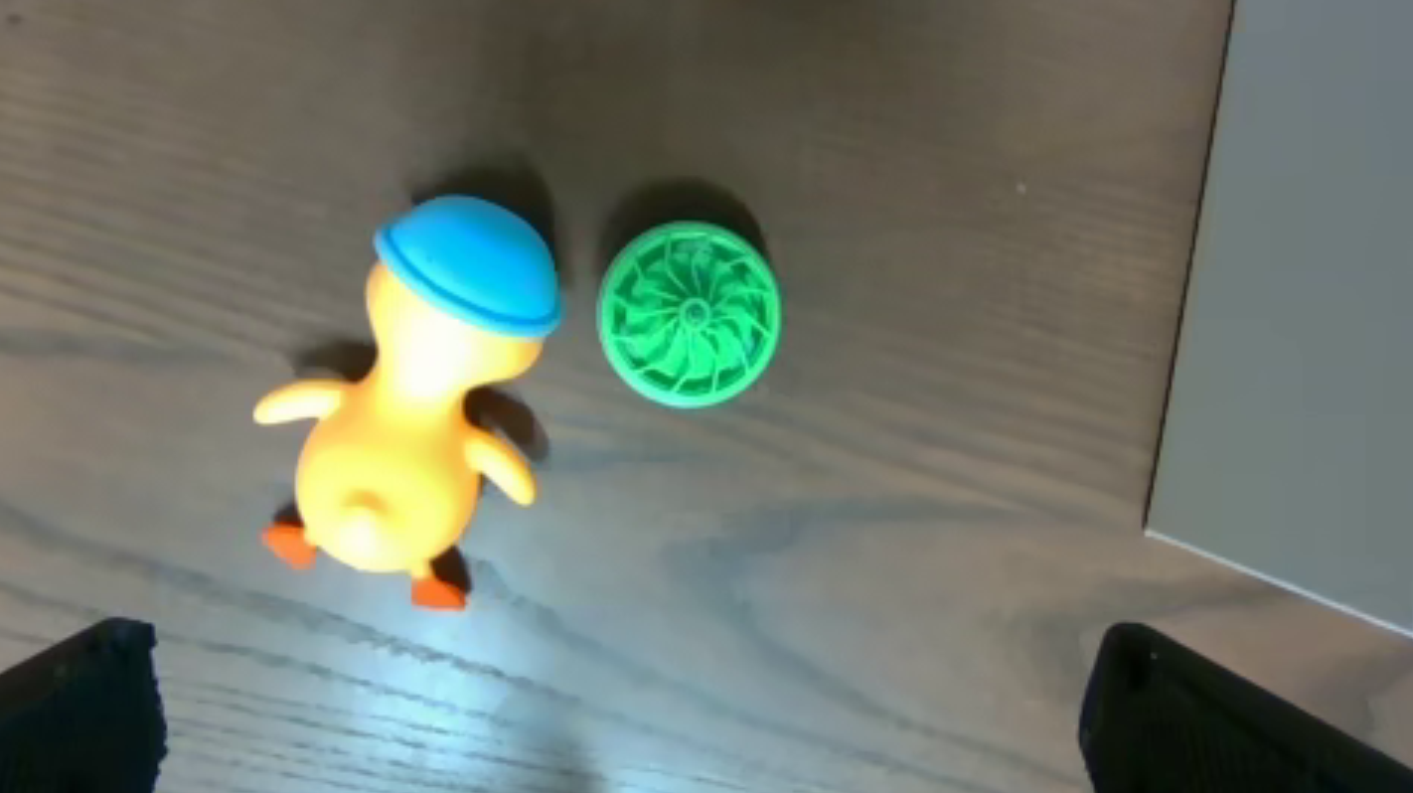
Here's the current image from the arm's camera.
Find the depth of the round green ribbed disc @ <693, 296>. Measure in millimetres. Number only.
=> 268
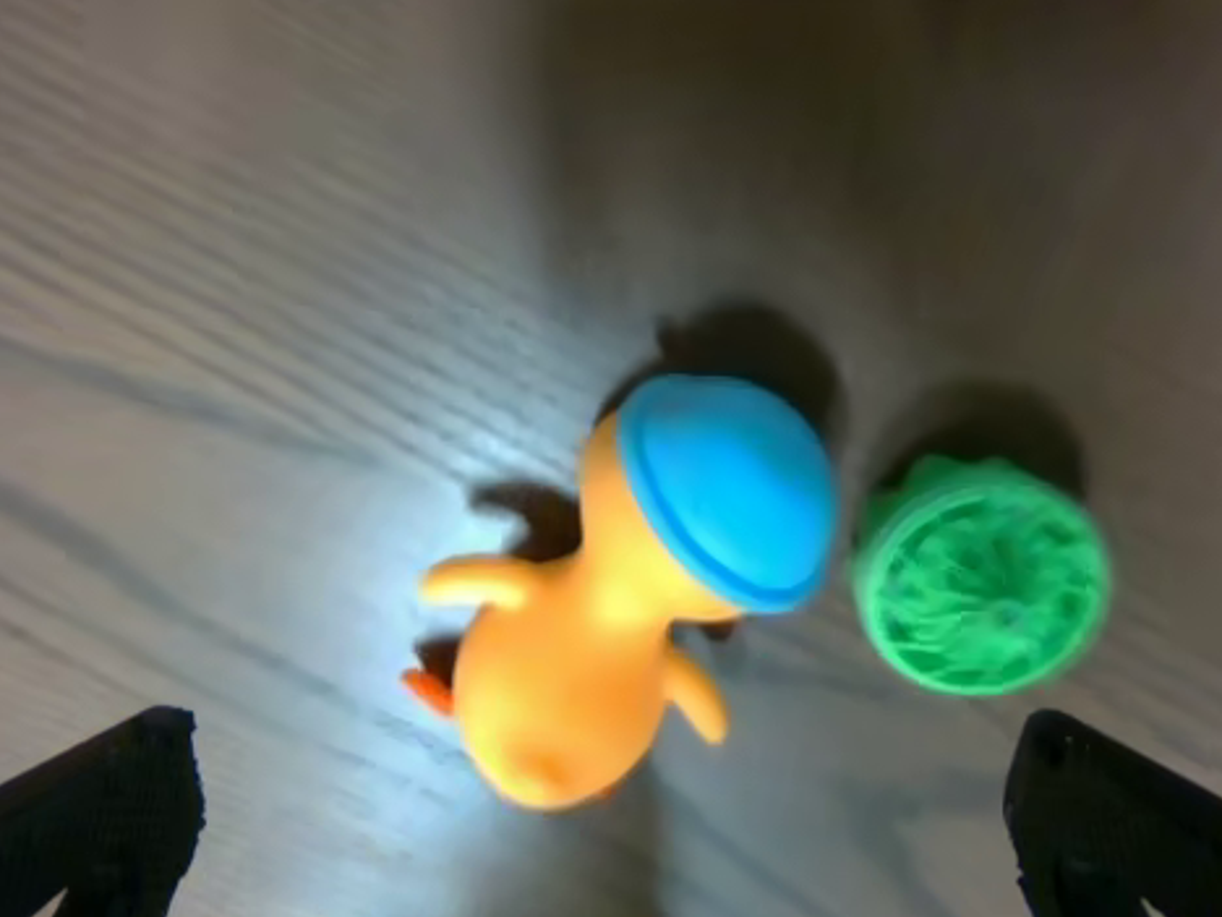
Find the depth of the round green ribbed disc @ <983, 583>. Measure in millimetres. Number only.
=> 182
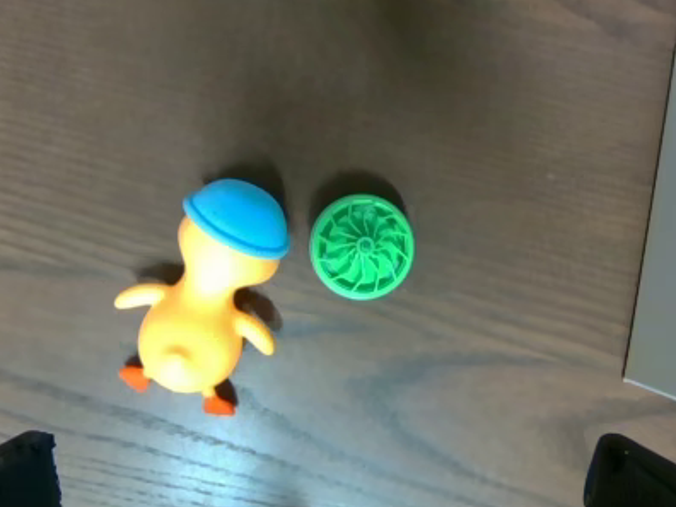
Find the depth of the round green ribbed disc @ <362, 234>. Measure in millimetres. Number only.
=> 271
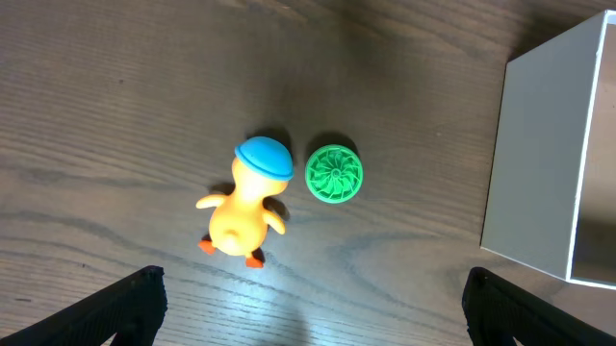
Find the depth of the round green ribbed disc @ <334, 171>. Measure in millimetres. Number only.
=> 275
